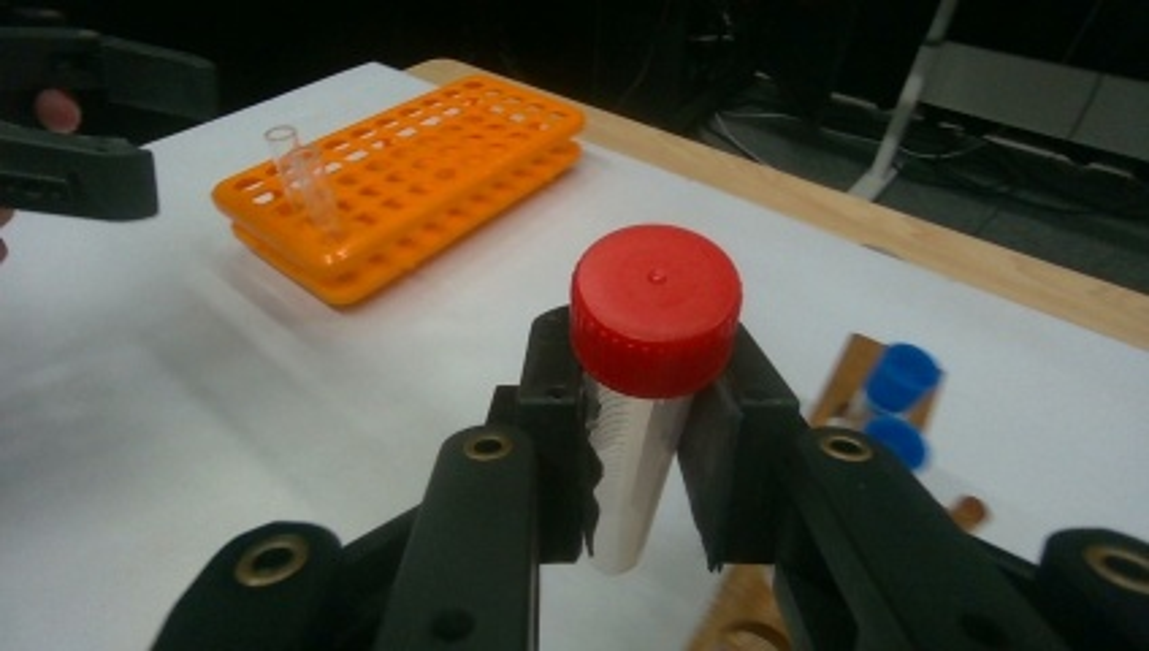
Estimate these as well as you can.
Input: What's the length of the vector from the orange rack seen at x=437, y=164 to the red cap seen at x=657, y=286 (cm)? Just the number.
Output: 35.1
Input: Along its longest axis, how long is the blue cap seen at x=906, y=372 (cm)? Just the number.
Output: 2.0
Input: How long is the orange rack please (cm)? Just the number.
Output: 24.6
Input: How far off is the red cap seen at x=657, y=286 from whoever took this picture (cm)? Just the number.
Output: 7.4
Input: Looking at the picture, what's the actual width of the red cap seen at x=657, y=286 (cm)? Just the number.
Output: 2.0
